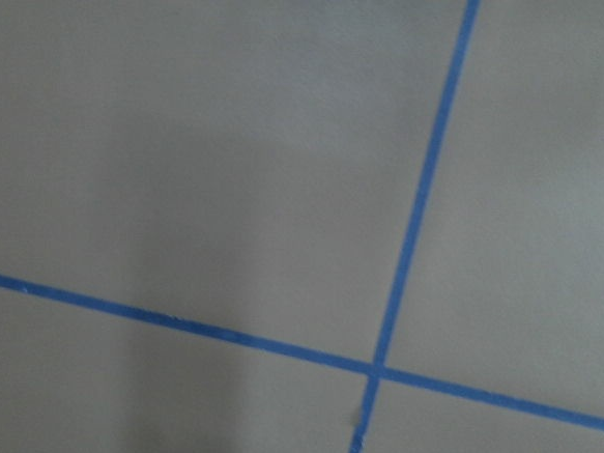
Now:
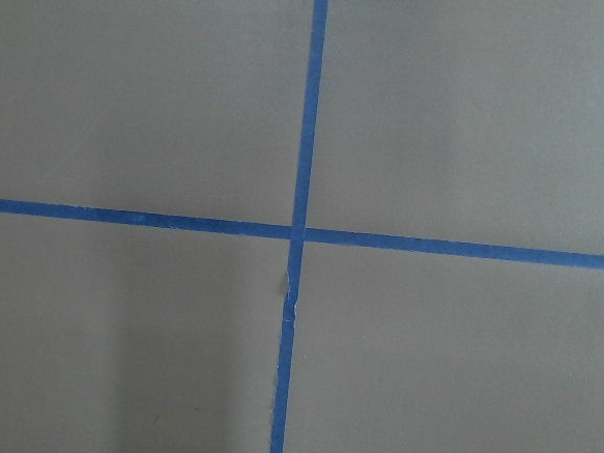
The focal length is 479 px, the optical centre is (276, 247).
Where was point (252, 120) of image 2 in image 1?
[347, 260]
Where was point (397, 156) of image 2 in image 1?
[476, 312]
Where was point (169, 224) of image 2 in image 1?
[256, 344]
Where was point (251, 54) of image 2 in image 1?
[355, 199]
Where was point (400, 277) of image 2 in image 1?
[463, 423]
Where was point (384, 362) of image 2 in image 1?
out of view
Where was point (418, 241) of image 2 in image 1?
[484, 392]
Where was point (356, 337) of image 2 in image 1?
out of view
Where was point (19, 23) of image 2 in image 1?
[141, 135]
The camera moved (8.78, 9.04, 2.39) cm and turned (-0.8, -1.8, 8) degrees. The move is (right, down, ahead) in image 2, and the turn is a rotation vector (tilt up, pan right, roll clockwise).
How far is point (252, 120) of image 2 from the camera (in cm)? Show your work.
Match in image 1: (347, 260)
Lens distortion: small
Corrected for the turn = (347, 260) rotated by (0.8, 1.8, -8) degrees = (363, 242)
Disparity in y = 242 - 120 = 122 px
Pixels from centre = 242 - 247 = -5 px
Depth = (focal length * move down - pixels from centre * move ahead) / disparity = (479 * 9.04 - (-5) * 2.39) / 122 = (4330.16 - (-11.95)) / 122 = 4342.11 / 122 = 35.6 cm
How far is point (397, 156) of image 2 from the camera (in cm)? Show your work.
Match in image 1: (476, 312)
Lens distortion: small
Corrected for the turn = (476, 312) rotated by (0.8, 1.8, -8) degrees = (500, 276)
Disparity in y = 276 - 156 = 120 px
Pixels from centre = 276 - 247 = 29 px
Depth = (focal length * move down - pixels from centre * move ahead) / disparity = (479 * 9.04 - 29 * 2.39) / 120 = (4330.16 - 69.31) / 120 = 4260.85 / 120 = 35.5 cm
